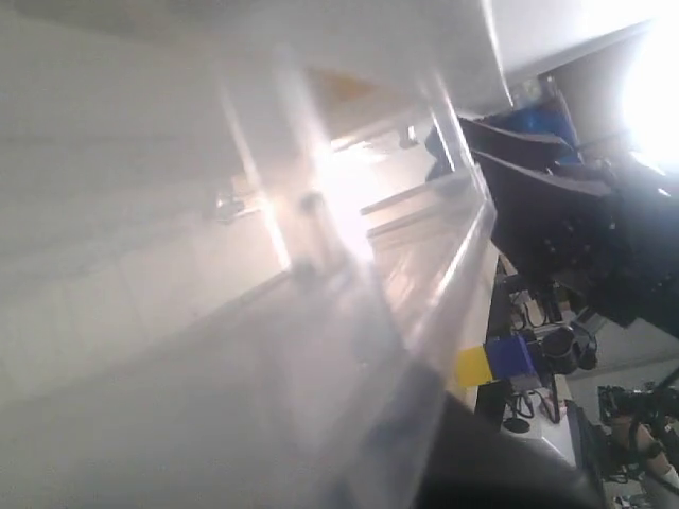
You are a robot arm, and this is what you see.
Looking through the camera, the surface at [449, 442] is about 2.6 inches away.
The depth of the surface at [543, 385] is 42.0 inches.
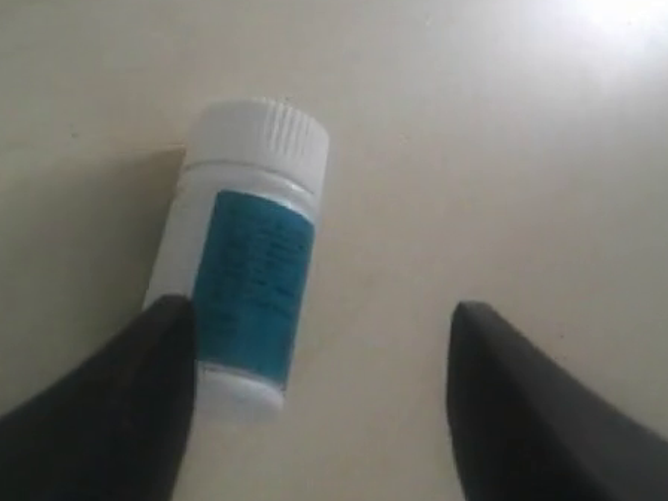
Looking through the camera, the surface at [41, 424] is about 3.0 inches away.
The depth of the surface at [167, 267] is 6.3 inches.
